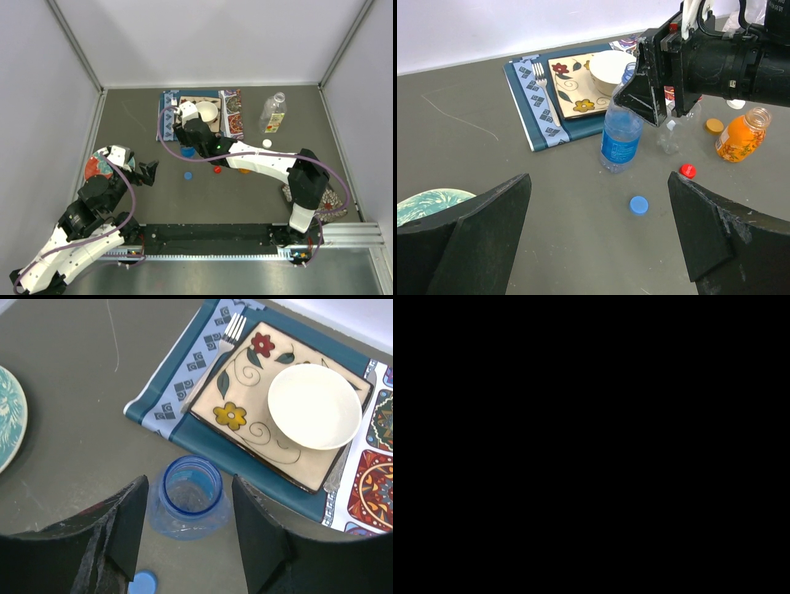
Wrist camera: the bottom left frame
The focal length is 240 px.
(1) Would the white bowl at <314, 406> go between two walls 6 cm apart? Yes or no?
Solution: No
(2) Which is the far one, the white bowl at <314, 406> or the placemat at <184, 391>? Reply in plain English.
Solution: The placemat is further.
